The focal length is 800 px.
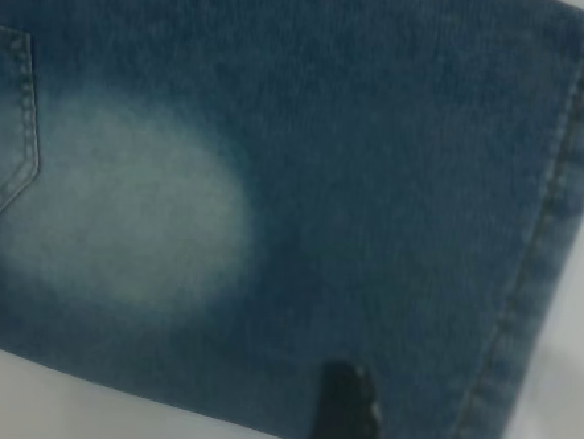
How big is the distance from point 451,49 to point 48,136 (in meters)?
0.193

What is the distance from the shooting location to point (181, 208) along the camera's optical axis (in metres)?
0.364

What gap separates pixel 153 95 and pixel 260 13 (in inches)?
2.47

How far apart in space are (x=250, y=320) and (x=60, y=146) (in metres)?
0.128

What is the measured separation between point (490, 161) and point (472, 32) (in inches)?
2.14

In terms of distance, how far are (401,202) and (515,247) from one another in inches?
1.90

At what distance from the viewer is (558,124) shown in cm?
32.0

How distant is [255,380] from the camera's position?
0.345m

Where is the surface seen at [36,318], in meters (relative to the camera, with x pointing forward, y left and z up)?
(0.377, 0.121, -0.047)

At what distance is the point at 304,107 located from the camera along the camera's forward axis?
352 millimetres

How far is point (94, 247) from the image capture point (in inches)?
14.76

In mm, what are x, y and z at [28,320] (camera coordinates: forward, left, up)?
(378, 125, -48)

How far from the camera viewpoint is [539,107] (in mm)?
323

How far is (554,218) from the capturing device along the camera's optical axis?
318 millimetres

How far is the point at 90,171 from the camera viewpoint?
1.245 feet

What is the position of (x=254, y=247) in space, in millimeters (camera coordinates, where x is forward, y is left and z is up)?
(352, 17, -12)

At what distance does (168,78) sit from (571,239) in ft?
0.619

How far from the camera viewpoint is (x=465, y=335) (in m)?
0.323
